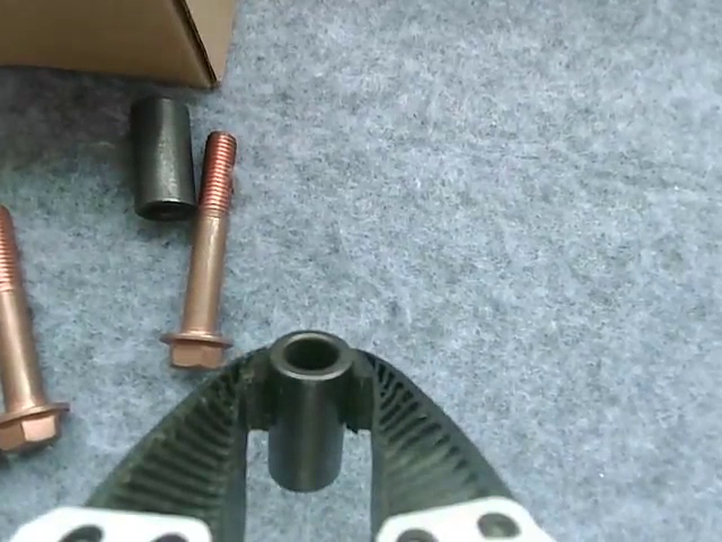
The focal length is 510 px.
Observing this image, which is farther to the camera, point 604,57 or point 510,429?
point 604,57

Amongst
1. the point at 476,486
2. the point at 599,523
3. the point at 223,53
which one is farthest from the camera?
the point at 223,53

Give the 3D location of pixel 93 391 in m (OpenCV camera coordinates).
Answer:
(-0.078, 0.039, 0.155)

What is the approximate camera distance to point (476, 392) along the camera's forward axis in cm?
15.7

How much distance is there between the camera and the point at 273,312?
16.0 cm

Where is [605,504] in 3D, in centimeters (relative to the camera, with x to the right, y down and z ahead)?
(7.4, 7.1, 15.2)

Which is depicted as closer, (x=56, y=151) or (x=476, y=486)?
(x=476, y=486)

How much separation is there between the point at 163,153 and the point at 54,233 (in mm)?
45

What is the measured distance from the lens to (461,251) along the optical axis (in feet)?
0.544

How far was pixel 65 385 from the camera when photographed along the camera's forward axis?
0.155 meters

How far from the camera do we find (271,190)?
0.551 ft

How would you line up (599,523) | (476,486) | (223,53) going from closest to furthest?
(476,486) < (599,523) < (223,53)

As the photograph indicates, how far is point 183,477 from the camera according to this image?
0.275 feet

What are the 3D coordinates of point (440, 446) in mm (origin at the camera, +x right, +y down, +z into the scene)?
(16, 33, 92)

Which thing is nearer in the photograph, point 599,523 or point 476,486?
point 476,486

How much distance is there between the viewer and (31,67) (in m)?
0.173

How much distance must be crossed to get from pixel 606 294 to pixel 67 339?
0.168 meters

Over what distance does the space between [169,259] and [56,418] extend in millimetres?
54

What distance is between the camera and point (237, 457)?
0.300 ft

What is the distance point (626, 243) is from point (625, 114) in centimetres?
4.5

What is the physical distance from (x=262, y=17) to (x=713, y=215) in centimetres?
16.7

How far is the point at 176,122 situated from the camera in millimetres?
160

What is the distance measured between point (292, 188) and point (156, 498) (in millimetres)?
108
